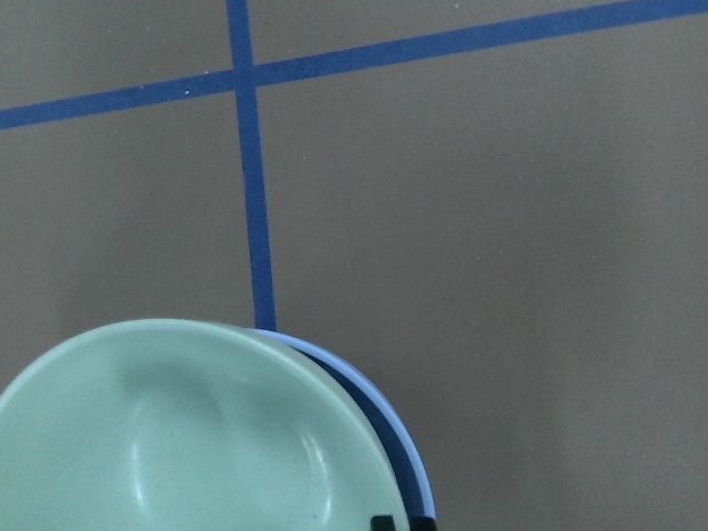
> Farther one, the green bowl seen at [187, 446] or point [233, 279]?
point [233, 279]
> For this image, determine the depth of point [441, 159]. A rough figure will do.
about 0.23 meters
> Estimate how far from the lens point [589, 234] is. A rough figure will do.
about 0.21 meters
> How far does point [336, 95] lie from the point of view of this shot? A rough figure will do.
about 0.23 meters
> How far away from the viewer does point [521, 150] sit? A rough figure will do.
about 0.22 meters
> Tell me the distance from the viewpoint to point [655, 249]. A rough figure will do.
about 0.21 meters
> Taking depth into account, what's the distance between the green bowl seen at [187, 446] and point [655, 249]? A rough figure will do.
about 0.20 meters
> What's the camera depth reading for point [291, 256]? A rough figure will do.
about 0.24 meters
